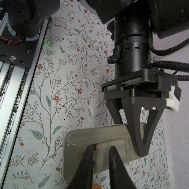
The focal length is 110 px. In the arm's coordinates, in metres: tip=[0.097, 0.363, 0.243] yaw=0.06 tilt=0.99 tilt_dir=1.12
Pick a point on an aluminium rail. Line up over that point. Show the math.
Aluminium rail: at (1, 98)
Going straight down, the gripper lands at: (47, 140)
Gap right in the image ≈ -0.104 m
Gap up in the image ≈ 0.081 m
Image right, in the arm's axes = (cos(yaw), sin(yaw)) = (cos(0.06), sin(0.06)) = (0.998, 0.060)
Image up, in the arm's axes = (-sin(yaw), cos(yaw)) = (-0.060, 0.998)
Move = gap right * image right + gap up * image up = -0.104 * (0.998, 0.060) + 0.081 * (-0.060, 0.998) = (-0.109, 0.075) m
Goal = tip + move = (0.097, 0.363) + (-0.109, 0.075) = (-0.012, 0.438) m
Distance to move = sqrt((-0.109)^2 + 0.075^2) = 0.132 m
Already lined up (within 0.02 m)? 0.132 >= 0.02, so no
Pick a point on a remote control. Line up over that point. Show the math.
Remote control: at (102, 155)
Going straight down, the gripper lands at: (47, 140)
Gap right in the image ≈ 0.020 m
Gap up in the image ≈ -0.007 m
Image right, in the arm's axes = (cos(yaw), sin(yaw)) = (cos(0.06), sin(0.06)) = (0.998, 0.060)
Image up, in the arm's axes = (-sin(yaw), cos(yaw)) = (-0.060, 0.998)
Move = gap right * image right + gap up * image up = 0.020 * (0.998, 0.060) + (-0.007) * (-0.060, 0.998) = (0.020, -0.006) m
Goal = tip + move = (0.097, 0.363) + (0.020, -0.006) = (0.117, 0.357) m
Distance to move = sqrt(0.020^2 + (-0.006)^2) = 0.021 m
Already lined up (within 0.02 m)? 0.021 >= 0.02, so no
